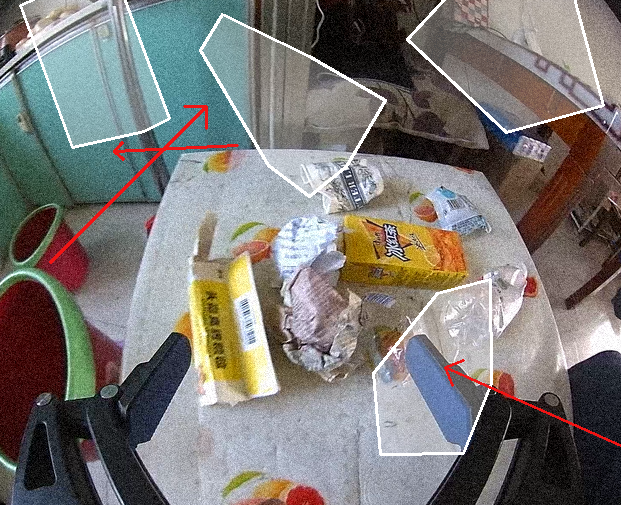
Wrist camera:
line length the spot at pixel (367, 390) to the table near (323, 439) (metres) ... 0.057
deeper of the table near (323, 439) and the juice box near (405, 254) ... juice box
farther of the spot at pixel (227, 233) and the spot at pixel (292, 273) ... spot at pixel (227, 233)
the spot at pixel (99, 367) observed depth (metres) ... 0.191
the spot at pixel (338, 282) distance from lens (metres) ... 0.257
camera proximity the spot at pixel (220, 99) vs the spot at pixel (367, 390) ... spot at pixel (367, 390)
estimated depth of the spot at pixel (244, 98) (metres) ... 0.556
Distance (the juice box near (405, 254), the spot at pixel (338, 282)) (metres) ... 0.071
